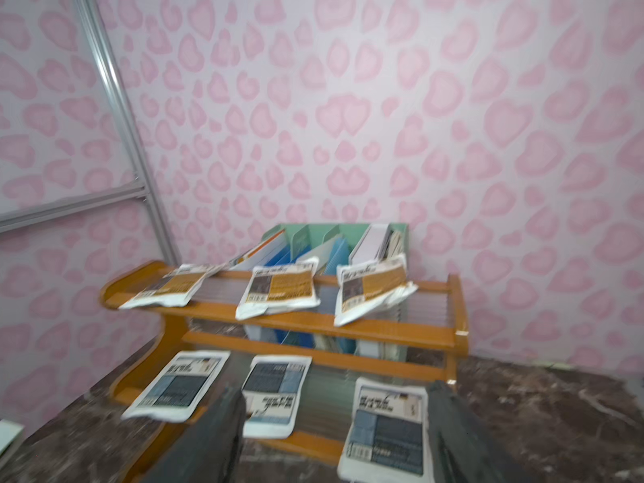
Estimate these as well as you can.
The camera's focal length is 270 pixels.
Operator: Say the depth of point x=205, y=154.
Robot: 720 mm.
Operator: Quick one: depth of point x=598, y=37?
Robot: 393 mm.
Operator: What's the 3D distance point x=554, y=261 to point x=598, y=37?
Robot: 352 mm.
